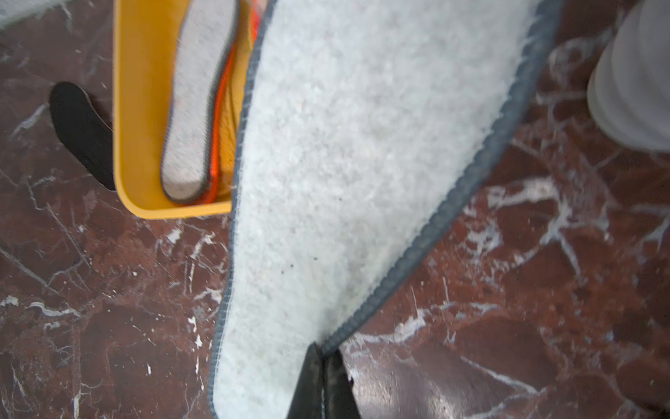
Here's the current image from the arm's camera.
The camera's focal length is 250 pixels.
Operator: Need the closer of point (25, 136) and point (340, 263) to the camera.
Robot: point (340, 263)
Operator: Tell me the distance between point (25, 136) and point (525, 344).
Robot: about 29.3 in
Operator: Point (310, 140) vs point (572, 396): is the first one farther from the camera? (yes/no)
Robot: no
